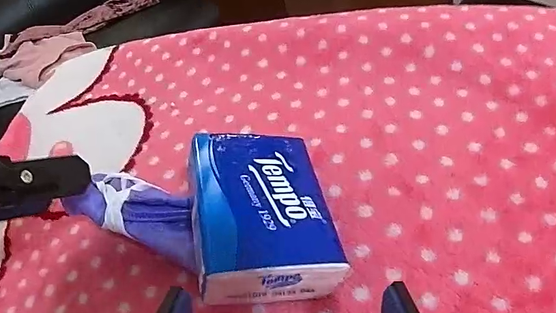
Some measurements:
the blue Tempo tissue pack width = 2.1 inches
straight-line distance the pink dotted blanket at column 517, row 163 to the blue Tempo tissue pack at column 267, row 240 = 5.0 inches
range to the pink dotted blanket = 7.2 inches
